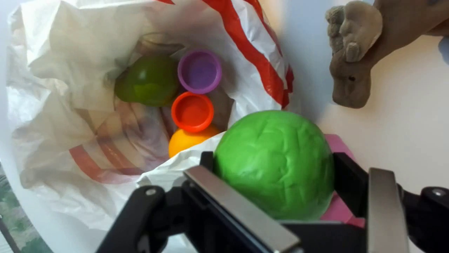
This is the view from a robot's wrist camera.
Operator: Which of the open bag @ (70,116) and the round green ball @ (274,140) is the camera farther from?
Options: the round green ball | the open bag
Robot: the open bag
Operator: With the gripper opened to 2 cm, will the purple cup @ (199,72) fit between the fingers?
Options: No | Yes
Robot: No
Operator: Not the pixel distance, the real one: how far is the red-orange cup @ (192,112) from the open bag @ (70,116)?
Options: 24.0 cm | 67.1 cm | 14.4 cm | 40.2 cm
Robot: 14.4 cm
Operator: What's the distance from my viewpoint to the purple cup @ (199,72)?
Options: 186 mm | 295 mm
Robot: 295 mm
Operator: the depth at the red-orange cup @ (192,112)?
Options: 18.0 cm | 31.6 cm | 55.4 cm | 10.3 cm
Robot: 31.6 cm
